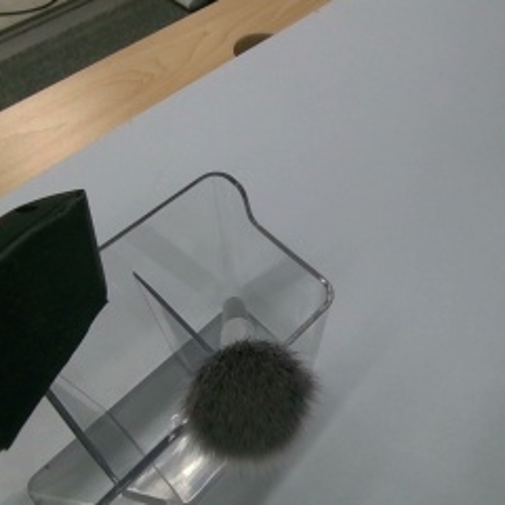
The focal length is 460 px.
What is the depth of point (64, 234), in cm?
7.7
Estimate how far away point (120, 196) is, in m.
0.282
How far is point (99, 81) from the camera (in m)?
0.371
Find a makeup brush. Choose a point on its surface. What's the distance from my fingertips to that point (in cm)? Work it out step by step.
Where the fingertips would meet: at (319, 232), depth ≈ 10.8 cm
Makeup brush: at (251, 394), depth ≈ 9.3 cm
Forward = object depth - fingertip depth = 9.3 - 10.8 = -1.5 cm
Right of the fingertips ≈ -1.4 cm
Down from the fingertips ≈ 3.3 cm
Straight-line distance = √(forward² + right² + down²) = √((-1.5)² + (-1.4)² + 3.3²) = 3.9 cm
